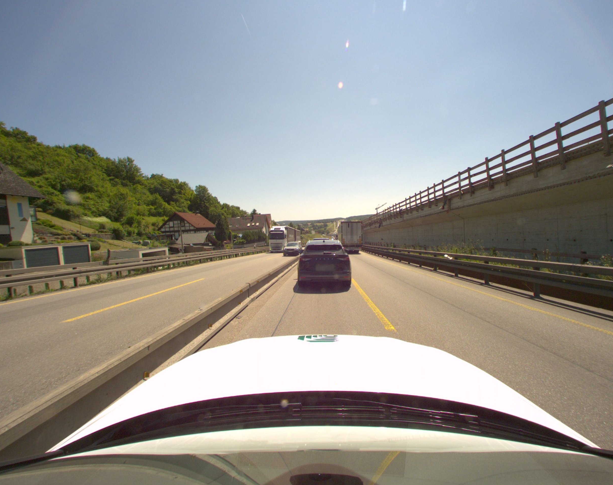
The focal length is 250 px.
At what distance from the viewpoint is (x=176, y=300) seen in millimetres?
6938

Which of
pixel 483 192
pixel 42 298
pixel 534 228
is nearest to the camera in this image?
pixel 42 298

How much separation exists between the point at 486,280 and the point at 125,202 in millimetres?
73356

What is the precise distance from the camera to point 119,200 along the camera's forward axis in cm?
6185

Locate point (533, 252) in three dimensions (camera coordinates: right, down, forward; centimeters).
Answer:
(925, 41, 964)

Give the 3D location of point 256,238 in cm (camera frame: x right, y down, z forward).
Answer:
(-1282, -111, 6446)

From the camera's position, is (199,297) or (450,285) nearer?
(199,297)

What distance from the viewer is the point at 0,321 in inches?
217

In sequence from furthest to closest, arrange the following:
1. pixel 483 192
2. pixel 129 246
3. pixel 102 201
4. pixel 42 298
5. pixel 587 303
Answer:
pixel 102 201 → pixel 129 246 → pixel 483 192 → pixel 42 298 → pixel 587 303

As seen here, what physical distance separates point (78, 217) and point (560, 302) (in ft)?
222

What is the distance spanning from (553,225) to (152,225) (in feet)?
260

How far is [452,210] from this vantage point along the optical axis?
16.4 m

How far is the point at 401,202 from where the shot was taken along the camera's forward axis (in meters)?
26.6

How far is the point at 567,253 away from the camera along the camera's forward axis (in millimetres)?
8252

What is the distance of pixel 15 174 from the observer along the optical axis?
31843 millimetres

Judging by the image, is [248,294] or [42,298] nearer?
[248,294]

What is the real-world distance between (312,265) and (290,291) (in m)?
1.06

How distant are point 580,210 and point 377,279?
324 inches

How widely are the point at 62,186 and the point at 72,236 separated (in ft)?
107

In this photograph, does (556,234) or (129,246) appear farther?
(129,246)

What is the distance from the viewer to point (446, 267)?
503 inches

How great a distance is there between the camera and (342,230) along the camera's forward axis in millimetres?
29862

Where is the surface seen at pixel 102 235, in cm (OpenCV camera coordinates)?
(-3594, -128, 4461)
